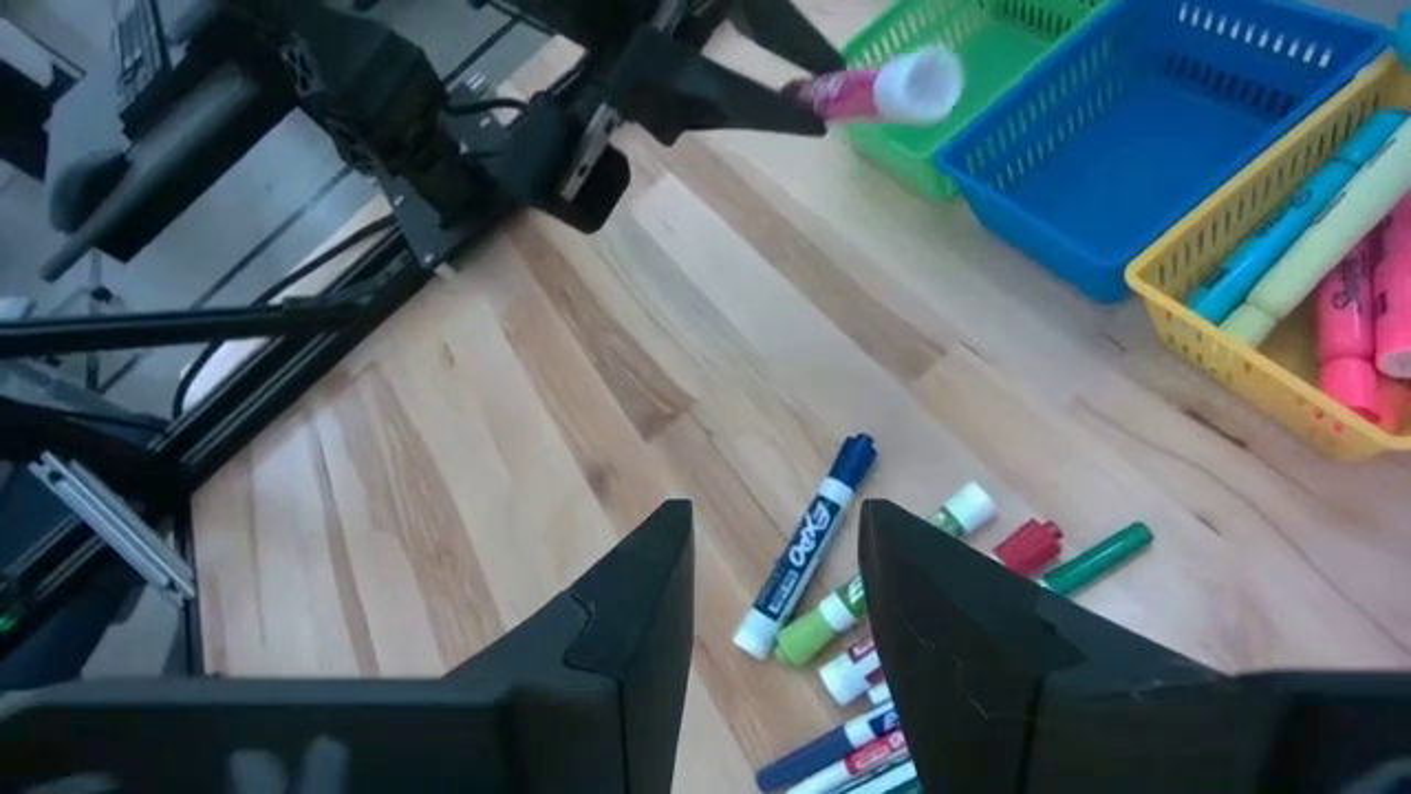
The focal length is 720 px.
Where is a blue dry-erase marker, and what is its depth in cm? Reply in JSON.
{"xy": [796, 565], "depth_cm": 34.5}
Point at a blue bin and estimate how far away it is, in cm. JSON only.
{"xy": [1173, 87], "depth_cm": 38.4}
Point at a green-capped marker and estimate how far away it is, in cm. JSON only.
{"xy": [1090, 565], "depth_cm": 29.7}
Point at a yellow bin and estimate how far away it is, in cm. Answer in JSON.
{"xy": [1271, 373], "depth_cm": 25.9}
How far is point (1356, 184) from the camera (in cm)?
28.0
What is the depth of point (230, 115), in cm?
86.6
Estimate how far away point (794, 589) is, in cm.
34.3
